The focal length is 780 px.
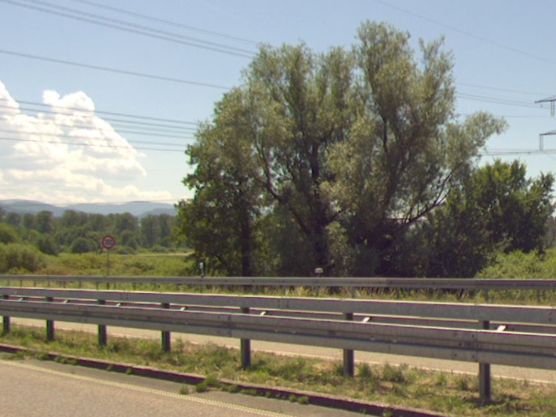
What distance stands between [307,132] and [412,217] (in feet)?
25.8

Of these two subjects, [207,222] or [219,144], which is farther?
[207,222]

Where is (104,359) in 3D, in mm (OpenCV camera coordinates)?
(-2347, 2045, 11369)

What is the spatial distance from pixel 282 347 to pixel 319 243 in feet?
120

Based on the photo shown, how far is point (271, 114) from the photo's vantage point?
4164 centimetres

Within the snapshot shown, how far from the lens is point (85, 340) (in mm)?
13020

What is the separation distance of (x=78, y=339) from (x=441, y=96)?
32.8 metres

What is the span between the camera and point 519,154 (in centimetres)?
5482

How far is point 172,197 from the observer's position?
52592 millimetres

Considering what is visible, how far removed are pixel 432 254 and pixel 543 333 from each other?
35.7 metres

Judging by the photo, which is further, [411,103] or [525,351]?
[411,103]

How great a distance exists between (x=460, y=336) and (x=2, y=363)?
6.74 m

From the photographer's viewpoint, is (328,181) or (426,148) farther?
(426,148)

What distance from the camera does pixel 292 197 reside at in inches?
1726

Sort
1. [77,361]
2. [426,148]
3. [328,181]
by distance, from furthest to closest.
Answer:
[426,148] > [328,181] > [77,361]

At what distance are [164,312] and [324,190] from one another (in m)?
30.5

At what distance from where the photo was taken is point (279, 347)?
445 inches

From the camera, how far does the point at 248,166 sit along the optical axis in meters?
43.6

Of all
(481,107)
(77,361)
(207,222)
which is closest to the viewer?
(77,361)

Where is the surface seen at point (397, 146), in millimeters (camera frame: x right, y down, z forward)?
(6182, -3141, 40115)

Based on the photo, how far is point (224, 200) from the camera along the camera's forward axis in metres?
49.1

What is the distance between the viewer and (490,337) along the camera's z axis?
7112 millimetres

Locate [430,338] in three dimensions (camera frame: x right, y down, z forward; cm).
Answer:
(152, 126, 764)
